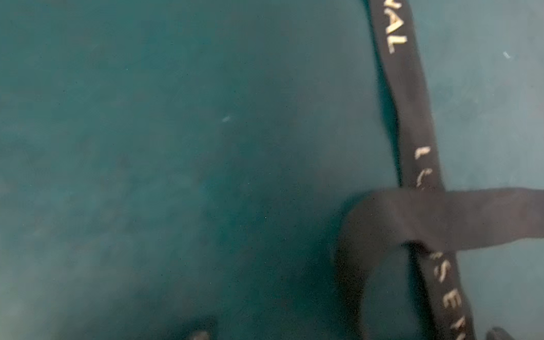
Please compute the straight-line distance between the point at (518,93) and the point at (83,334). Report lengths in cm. Approximately 22.4 cm.
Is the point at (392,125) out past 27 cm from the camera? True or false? False.
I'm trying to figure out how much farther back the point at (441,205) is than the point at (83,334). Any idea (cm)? Approximately 4.3 cm.
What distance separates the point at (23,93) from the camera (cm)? Approximately 10.0 cm.
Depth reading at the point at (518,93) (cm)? Approximately 18.0 cm.
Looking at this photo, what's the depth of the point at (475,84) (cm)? Approximately 16.6 cm.
